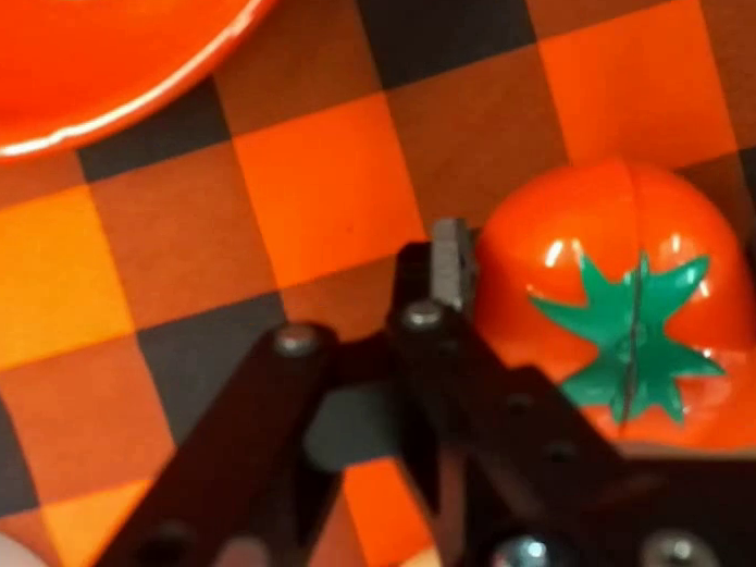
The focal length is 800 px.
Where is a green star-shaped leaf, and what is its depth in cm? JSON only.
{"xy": [619, 323], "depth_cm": 14.4}
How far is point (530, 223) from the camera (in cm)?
15.3
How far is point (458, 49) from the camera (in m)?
0.199
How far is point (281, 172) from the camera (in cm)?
20.4
